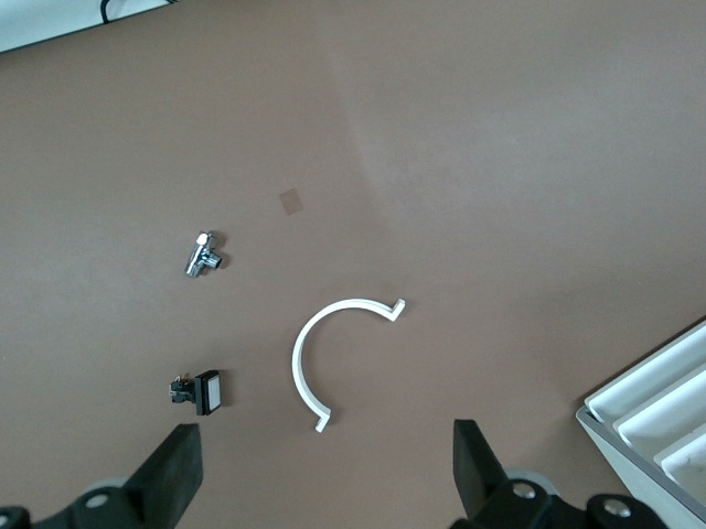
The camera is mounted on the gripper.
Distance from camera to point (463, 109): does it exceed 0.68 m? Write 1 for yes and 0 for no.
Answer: 0
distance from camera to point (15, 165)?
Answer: 0.558 m
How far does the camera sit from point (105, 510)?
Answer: 0.100 m
